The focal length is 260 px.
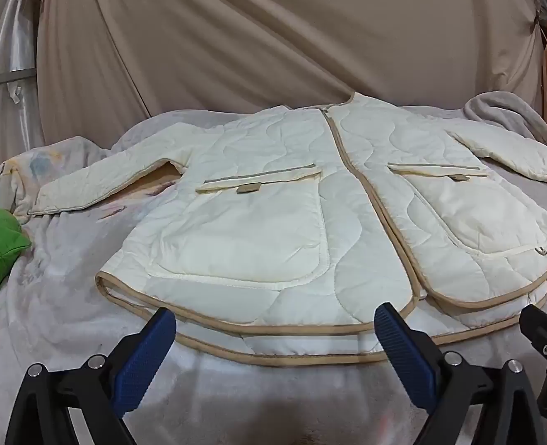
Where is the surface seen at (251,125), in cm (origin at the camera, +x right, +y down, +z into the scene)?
(-3.8, -17.4, 44.0)

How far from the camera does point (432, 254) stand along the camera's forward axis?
0.155 metres

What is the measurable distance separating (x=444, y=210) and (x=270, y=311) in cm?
17.7

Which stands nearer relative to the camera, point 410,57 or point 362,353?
point 362,353

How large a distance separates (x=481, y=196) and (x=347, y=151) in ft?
0.651

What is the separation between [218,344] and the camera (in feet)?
0.410

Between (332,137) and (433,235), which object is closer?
(433,235)

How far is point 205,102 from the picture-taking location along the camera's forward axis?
22.14 inches

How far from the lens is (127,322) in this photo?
0.502ft

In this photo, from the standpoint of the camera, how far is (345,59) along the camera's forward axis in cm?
51.2

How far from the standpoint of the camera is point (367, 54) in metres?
0.497

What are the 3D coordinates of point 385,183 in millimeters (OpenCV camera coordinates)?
(118, -42, 252)

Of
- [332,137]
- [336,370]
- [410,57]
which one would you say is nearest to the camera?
[336,370]

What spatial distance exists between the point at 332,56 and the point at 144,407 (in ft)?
2.220

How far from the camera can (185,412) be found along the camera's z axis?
0.102 m

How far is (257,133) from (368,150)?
18.0cm

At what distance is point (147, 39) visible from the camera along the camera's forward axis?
1.515 feet
